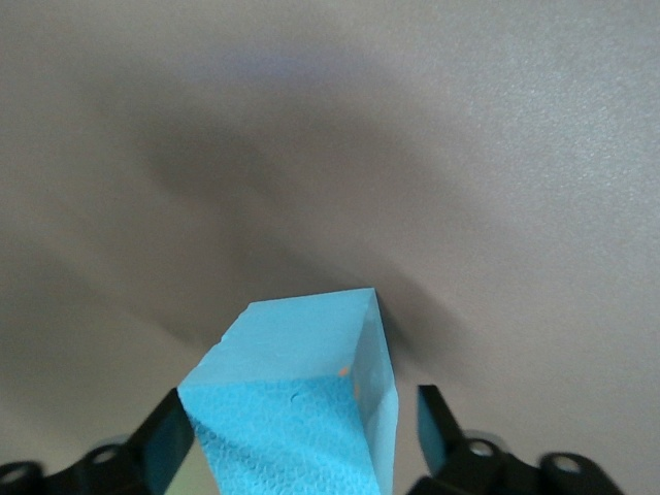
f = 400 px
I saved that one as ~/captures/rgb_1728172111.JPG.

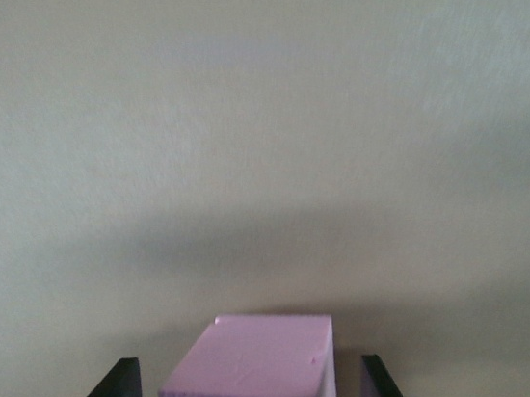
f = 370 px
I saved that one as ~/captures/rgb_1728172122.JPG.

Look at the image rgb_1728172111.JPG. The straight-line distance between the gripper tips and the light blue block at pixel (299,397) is 5 cm.
